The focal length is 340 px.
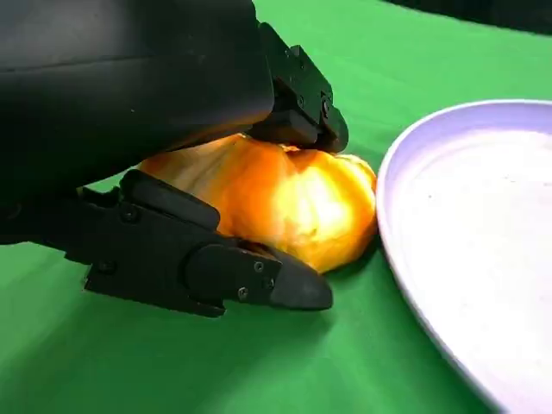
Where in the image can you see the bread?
[285,198]

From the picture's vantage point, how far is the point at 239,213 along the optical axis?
0.112m

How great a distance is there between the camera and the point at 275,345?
0.117 metres

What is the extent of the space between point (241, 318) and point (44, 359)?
6.7 centimetres

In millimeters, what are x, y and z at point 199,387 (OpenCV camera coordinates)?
(-26, 57, 107)

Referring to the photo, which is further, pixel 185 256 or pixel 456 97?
pixel 456 97

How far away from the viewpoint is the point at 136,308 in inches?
4.97

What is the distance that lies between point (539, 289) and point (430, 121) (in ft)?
0.309

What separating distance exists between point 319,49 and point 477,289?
0.864 feet

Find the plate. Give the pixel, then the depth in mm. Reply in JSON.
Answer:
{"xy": [405, 172], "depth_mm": 172}

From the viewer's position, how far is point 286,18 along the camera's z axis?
0.386m

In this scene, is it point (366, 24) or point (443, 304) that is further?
point (366, 24)

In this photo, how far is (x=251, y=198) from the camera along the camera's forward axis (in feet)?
0.369

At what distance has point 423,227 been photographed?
0.154m

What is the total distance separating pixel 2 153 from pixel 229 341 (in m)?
0.089

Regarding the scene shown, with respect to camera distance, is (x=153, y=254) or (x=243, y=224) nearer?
(x=153, y=254)

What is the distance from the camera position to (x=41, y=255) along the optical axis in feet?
0.467

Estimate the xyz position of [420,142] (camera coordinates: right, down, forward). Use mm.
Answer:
(74, -35, 178)

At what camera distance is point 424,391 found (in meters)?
0.107
